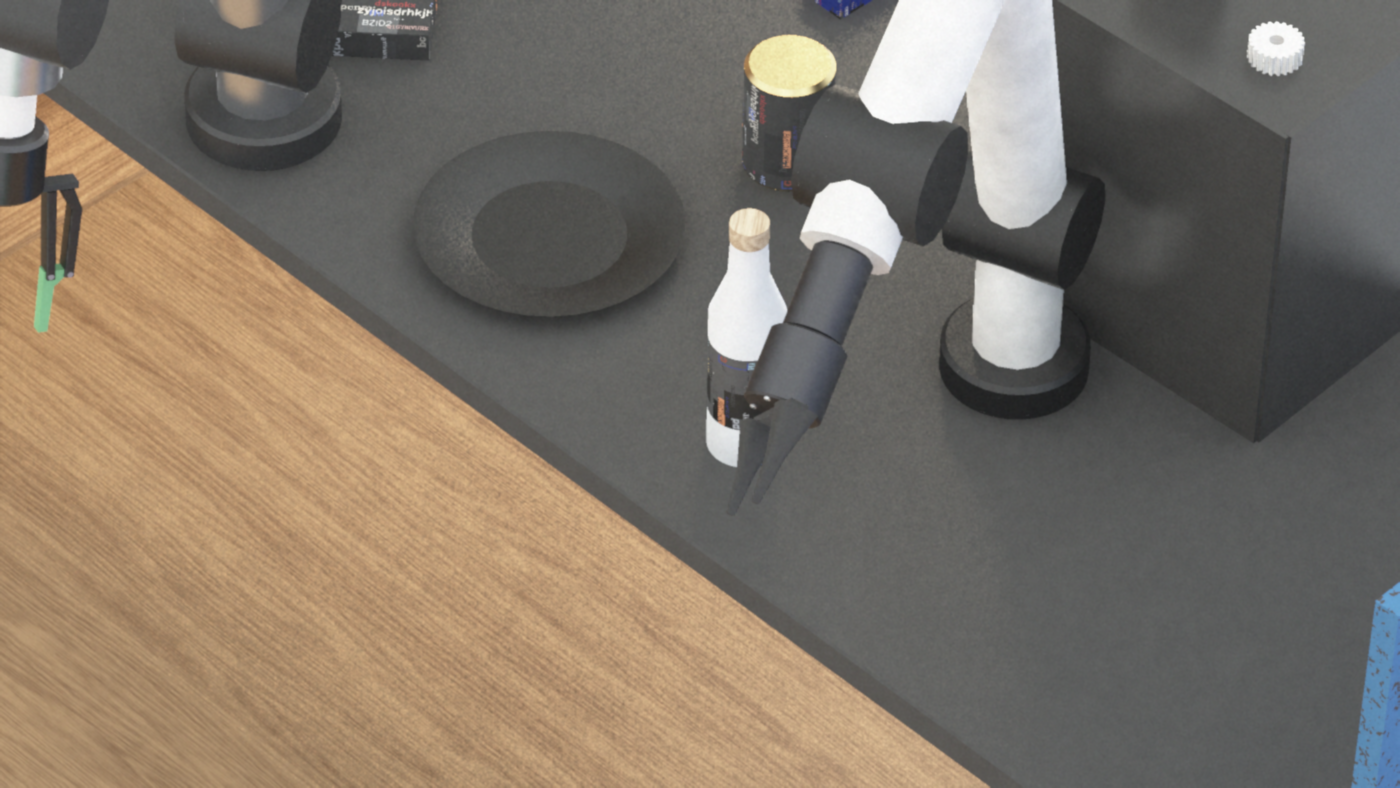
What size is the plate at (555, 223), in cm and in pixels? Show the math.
Physical size ≈ 21.7 cm
Opposite edges: (413, 223), (684, 223)
Size in the image = 684 − 413 = 271 px
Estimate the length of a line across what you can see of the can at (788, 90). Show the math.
Physical size ≈ 12.6 cm
Opposite edges: (787, 190), (790, 35)
Size in the image = √((790 − 787)² + (190 − 35)²) = 155 px
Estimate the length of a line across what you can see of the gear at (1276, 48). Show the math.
Physical size ≈ 4.2 cm
Opposite edges: (1248, 45), (1303, 52)
Size in the image = √((1303 − 1248)² + (52 − 45)²) = 55 px
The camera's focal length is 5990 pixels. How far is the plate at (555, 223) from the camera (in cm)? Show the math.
Distance = focal length × physical size ÷ size in the image = 5990 × 21.7 ÷ 271 = 479.6 cm
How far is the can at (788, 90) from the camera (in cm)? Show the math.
Distance = focal length × physical size ÷ size in the image = 5990 × 12.6 ÷ 155 = 486.9 cm
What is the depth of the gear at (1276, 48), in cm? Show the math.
Distance = focal length × physical size ÷ size in the image = 5990 × 4.2 ÷ 55 = 457.4 cm
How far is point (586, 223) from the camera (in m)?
4.822
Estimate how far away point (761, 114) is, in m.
4.804
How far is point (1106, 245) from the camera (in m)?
4.659
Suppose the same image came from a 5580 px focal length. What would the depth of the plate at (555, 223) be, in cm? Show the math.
Distance = focal length × physical size ÷ size in the image = 5580 × 21.7 ÷ 271 = 446.8 cm
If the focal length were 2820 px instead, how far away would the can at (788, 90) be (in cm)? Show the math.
Distance = focal length × physical size ÷ size in the image = 2820 × 12.6 ÷ 155 = 229.2 cm
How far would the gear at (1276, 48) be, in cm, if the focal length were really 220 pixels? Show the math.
Distance = focal length × physical size ÷ size in the image = 220 × 4.2 ÷ 55 = 16.8 cm
